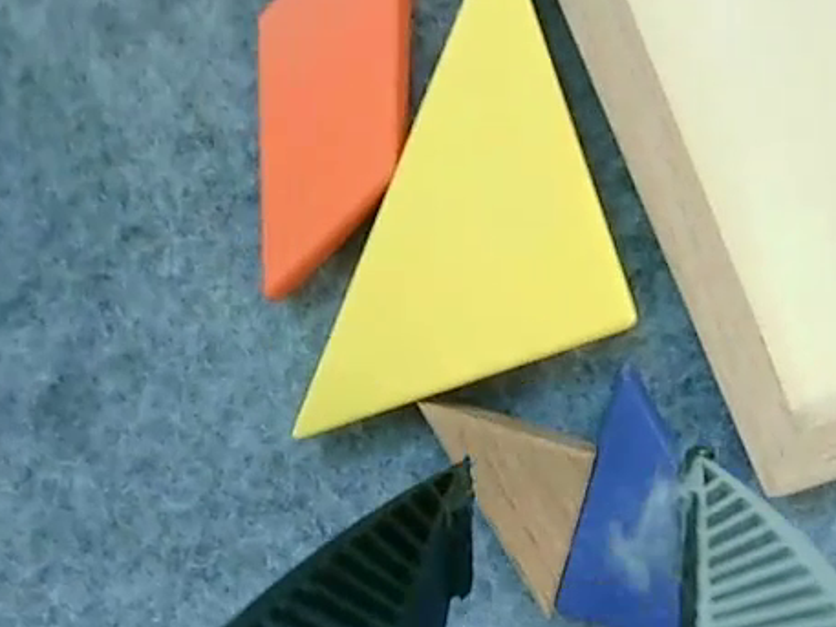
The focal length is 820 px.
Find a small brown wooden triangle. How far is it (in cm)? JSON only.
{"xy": [518, 494], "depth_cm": 15.2}
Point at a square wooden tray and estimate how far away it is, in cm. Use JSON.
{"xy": [679, 187], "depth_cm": 13.9}
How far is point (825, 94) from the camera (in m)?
0.136
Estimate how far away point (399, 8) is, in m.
0.140
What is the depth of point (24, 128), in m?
0.162
